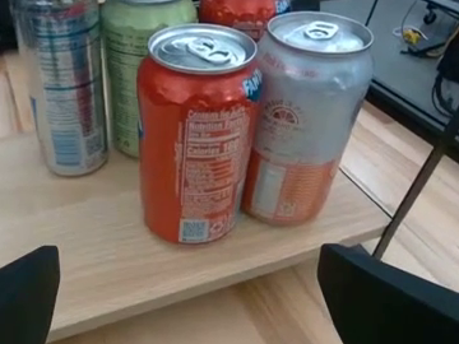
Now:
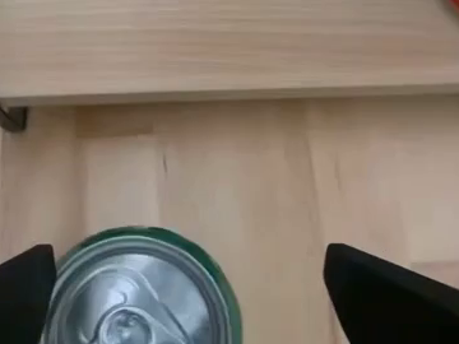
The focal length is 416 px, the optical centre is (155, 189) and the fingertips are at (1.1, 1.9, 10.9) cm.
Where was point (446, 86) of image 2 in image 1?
[174, 295]
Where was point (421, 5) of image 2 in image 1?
[140, 240]
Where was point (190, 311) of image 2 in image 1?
out of view
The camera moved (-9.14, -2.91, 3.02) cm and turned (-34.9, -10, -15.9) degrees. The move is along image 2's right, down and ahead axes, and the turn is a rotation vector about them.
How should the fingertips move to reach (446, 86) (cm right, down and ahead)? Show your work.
In image 1: (174, 295)
Lens distortion: small
With the camera's turn undone = (174, 295) rotated by (34.9, 10, 15.9) degrees = (257, 47)
Shift in x = 257 - 446 = -189 px
Pixels from centre = 257 - 155 = 102 px
Depth = (focal length * move right - pixels from centre * move ahead) / shift = (416 * (-9.14) - 102 * 3.02) / (-189) = (-3802.24 - 308.04) / (-189) = -4110.28 / (-189) = 21.7 cm
Right of the camera ≈ 15.4 cm
Down from the camera ≈ -5.5 cm
From the fingertips = (right, down, depth) - fingertips = (15.4, -5.5, 21.7) - (1.1, 1.9, 10.9) = (14.3, -7.4, 10.8) cm
Between the fingers? no
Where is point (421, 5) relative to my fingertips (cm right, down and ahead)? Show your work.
In image 1: (140, 240)
Lens distortion: small
With the camera's turn undone = (140, 240) rotated by (34.9, 10, 15.9) degrees = (241, -25)
Shift in x = 241 - 421 = -180 px
Pixels from centre = 241 - 155 = 86 px
Depth = (focal length * move right - pixels from centre * move ahead) / shift = (416 * (-9.14) - 86 * 3.02) / (-180) = (-3802.24 - 259.72) / (-180) = -4061.96 / (-180) = 22.6 cm
Right of the camera ≈ 14.7 cm
Down from the camera ≈ -10.1 cm
From the fingertips = (right, down, depth) - fingertips = (14.7, -10.1, 22.6) - (1.1, 1.9, 10.9) = (13.6, -12.0, 11.7) cm
Between the fingers? no
